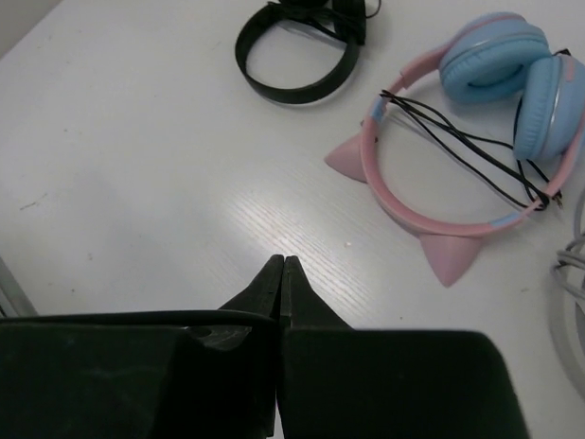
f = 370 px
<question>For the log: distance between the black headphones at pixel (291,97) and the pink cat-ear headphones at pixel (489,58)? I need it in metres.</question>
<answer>0.191 m</answer>
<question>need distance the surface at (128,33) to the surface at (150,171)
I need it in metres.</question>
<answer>0.234 m</answer>
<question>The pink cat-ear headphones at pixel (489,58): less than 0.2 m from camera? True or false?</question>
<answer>false</answer>
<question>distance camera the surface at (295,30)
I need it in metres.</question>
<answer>0.450 m</answer>
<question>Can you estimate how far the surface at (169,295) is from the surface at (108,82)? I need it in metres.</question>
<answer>0.314 m</answer>
